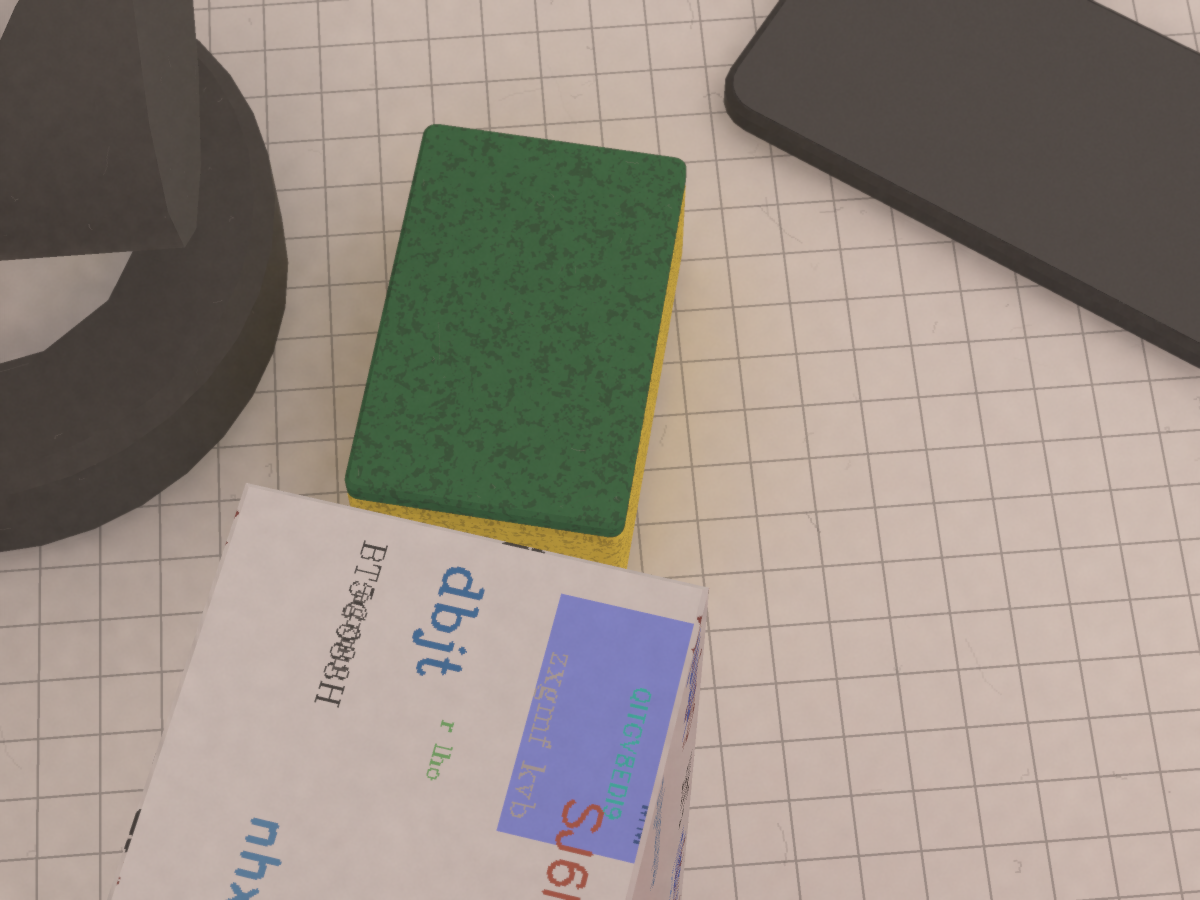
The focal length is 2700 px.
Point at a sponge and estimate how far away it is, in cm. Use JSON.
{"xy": [522, 342], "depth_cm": 55.6}
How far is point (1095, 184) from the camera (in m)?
0.607
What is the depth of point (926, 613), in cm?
57.1
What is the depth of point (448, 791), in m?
0.370
